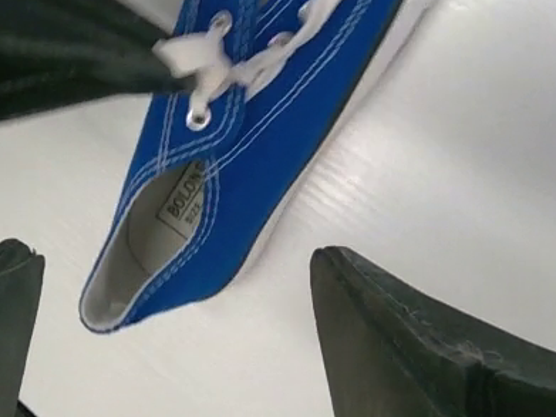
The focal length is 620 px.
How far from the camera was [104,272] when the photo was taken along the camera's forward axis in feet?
0.805

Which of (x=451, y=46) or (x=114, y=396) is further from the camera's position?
(x=114, y=396)

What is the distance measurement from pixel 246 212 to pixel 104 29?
3.93 inches

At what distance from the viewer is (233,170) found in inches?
9.44

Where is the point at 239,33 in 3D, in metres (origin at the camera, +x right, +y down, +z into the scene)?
(-0.014, -0.064, 0.222)

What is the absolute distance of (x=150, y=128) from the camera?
0.234 m

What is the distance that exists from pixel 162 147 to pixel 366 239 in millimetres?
106

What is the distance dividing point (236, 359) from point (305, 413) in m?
0.043

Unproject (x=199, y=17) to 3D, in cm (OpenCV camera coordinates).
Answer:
(-3.0, -7.3, 22.9)

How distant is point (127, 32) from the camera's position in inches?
7.50

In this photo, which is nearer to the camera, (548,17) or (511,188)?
(548,17)

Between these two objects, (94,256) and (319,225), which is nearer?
(319,225)

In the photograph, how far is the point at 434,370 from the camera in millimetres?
79

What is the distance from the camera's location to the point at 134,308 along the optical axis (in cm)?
24.8

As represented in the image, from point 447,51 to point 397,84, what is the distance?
2.3cm

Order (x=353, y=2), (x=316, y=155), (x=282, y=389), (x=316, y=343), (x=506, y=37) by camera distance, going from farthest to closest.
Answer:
(x=282, y=389), (x=316, y=155), (x=506, y=37), (x=353, y=2), (x=316, y=343)

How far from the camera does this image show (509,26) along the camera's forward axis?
247 millimetres

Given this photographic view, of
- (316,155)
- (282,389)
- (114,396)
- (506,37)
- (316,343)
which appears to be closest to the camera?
(316,343)

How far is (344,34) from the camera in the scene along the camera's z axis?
0.230 metres

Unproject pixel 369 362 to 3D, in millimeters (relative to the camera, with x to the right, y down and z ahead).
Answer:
(13, 22, 93)

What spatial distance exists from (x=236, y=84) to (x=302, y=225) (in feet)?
0.297

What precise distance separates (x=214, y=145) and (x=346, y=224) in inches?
3.32

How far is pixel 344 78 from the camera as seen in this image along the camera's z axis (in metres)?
0.241
